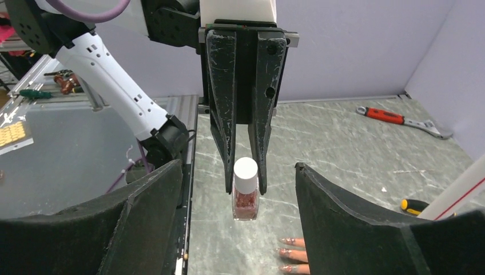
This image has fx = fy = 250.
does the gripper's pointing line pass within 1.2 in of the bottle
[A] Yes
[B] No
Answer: A
